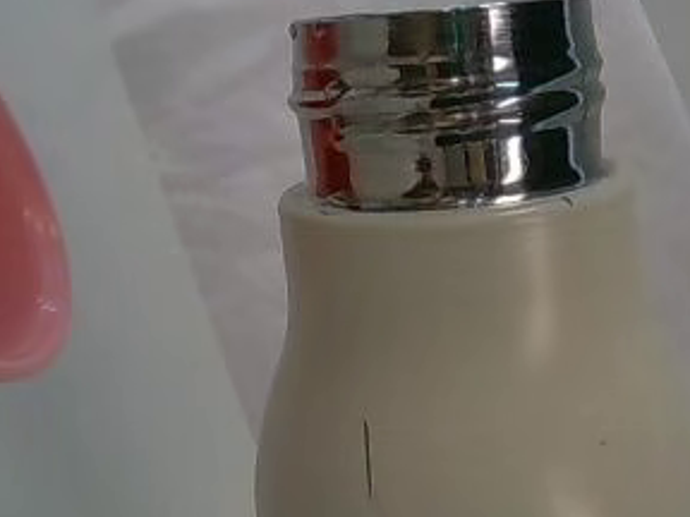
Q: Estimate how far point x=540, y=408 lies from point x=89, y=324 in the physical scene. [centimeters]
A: 29.1
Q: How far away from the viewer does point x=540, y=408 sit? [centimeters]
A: 11.9
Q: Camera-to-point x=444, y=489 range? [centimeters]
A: 12.0
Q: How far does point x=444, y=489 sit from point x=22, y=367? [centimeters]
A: 6.2
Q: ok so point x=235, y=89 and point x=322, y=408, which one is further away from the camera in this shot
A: point x=235, y=89
